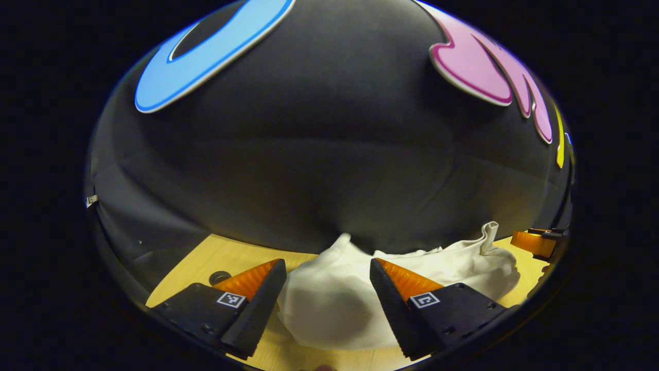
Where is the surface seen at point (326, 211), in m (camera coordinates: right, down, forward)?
(-0.005, 0.031, 0.209)

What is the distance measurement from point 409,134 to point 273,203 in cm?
18.7

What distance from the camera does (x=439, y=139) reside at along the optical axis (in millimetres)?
132

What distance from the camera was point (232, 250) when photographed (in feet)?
0.961

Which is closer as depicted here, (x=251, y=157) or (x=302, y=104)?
(x=302, y=104)

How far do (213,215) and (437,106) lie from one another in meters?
0.379

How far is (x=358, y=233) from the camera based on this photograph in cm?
23.7

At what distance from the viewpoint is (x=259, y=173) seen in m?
0.179

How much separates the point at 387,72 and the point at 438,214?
0.209m

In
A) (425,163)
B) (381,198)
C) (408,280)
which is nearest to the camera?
(408,280)

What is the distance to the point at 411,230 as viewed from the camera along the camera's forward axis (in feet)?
0.736

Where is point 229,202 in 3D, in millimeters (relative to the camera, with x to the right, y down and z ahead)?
(-156, 24, 222)

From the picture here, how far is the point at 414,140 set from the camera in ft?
0.450

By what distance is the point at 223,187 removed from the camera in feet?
0.661

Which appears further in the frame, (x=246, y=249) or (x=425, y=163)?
(x=246, y=249)

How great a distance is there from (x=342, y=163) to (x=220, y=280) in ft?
1.028

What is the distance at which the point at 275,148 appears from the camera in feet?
0.515

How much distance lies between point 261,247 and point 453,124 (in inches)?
15.59

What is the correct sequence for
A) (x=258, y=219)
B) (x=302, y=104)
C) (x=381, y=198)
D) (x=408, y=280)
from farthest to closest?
(x=258, y=219) → (x=381, y=198) → (x=302, y=104) → (x=408, y=280)

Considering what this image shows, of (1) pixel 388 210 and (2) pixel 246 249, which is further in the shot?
(2) pixel 246 249

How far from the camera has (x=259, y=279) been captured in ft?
0.313

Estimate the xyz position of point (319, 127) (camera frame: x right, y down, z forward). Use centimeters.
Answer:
(-0.9, -6.4, 14.0)

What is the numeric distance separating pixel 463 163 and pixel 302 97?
187 millimetres
